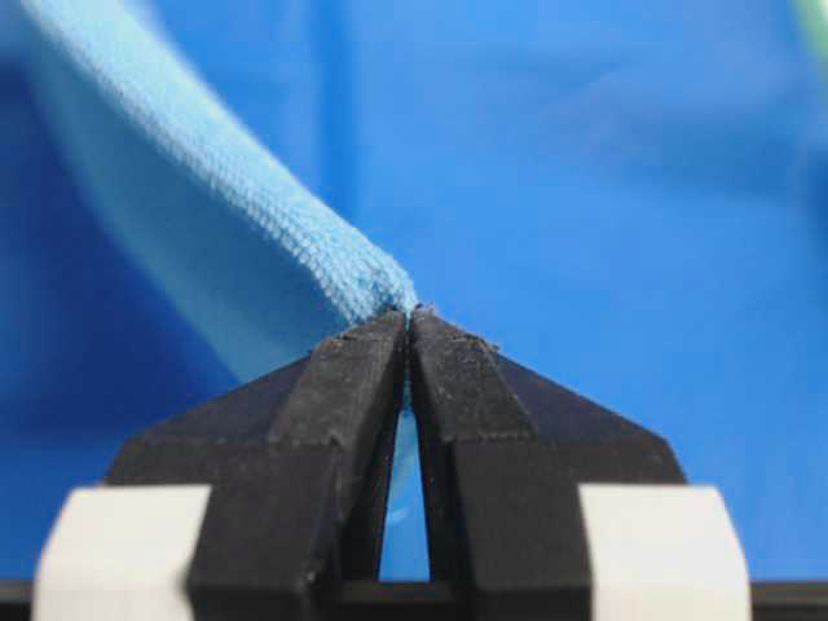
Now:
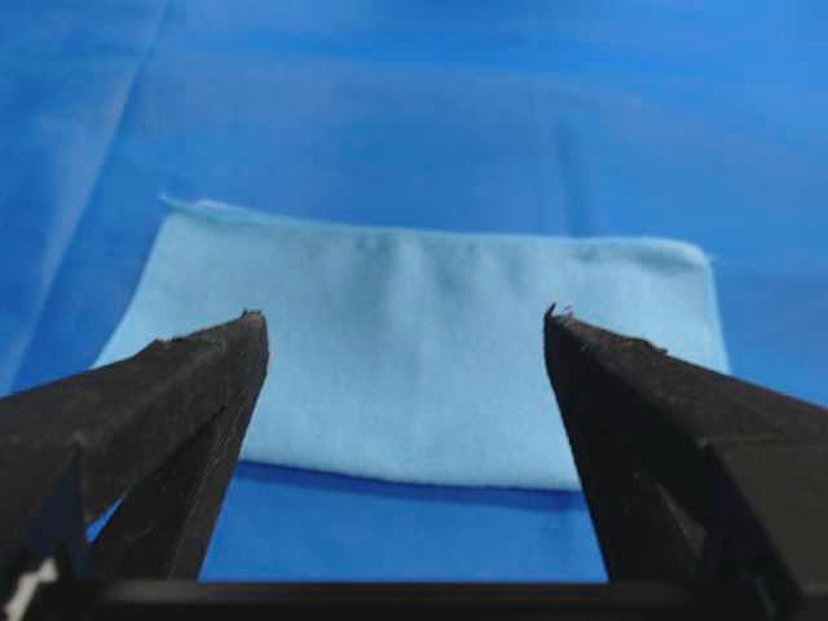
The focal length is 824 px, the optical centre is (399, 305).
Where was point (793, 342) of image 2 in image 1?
[545, 164]
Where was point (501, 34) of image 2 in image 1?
out of view
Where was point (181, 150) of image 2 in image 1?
out of view
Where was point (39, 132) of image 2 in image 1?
out of view
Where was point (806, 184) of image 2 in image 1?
out of view
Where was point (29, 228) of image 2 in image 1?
out of view
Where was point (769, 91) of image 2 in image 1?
out of view
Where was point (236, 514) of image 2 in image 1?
out of view
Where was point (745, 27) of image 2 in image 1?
out of view
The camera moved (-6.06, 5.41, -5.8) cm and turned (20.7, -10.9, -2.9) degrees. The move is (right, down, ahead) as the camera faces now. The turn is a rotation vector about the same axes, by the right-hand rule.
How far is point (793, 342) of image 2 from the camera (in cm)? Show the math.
Same point in image 1: (545, 164)
Lens distortion: small
Without the rotation = (545, 164) rotated by (-20.7, 10.9, 2.9) degrees = (717, 479)
Disparity in y = 479 − 342 = 137 px
Pixels from centre = 479 − 305 = 174 px
Depth = (focal length × move down − pixels from centre × move ahead) / disparity = (824 × 5.41 − 174 × (-5.8)) / 137 = (4457.84 − (-1009.2)) / 137 = 5467.04 / 137 = 39.9 cm
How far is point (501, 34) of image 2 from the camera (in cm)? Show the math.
Same point in image 1: out of view, so can't triangulate
Depth ≈ 55.6 cm
